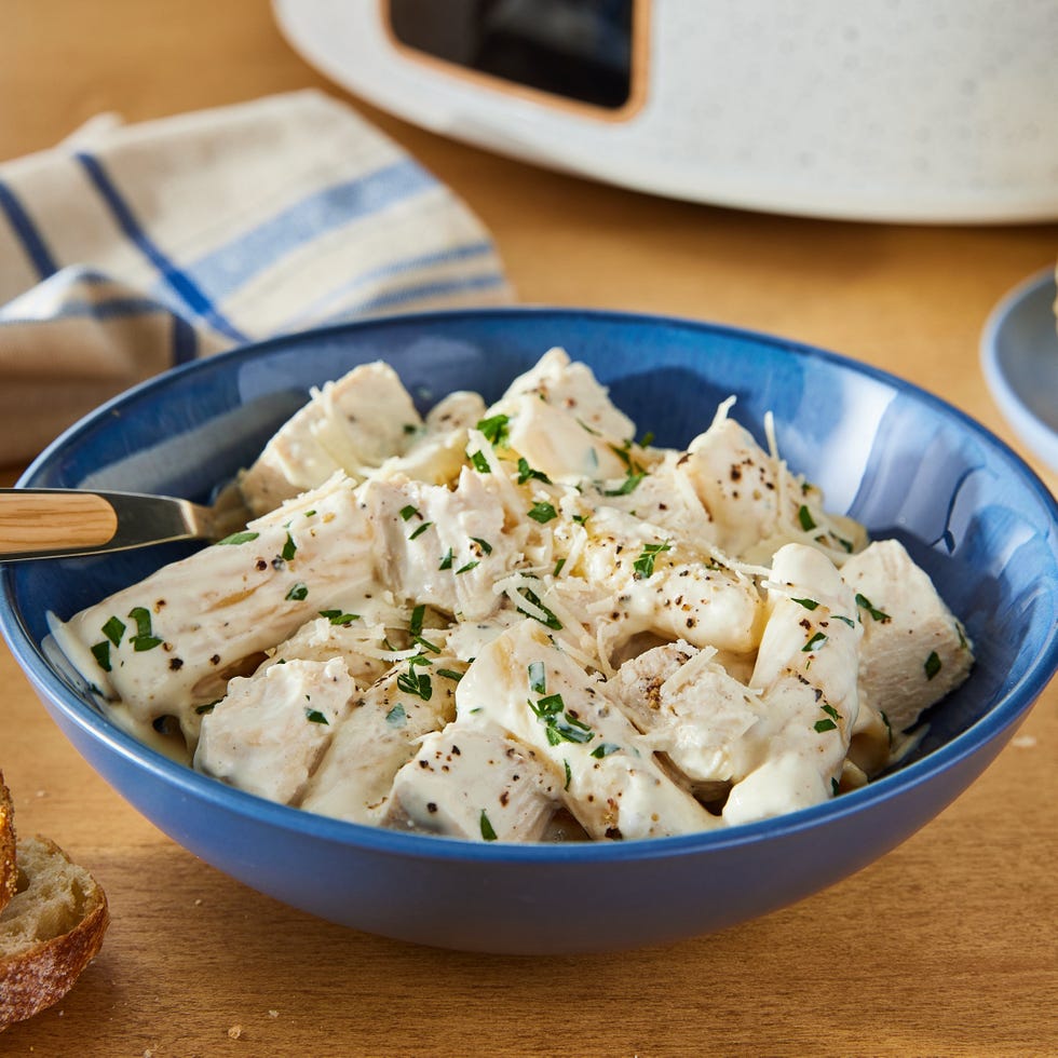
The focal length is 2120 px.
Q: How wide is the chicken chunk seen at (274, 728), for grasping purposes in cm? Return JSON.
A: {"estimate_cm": 3.0}
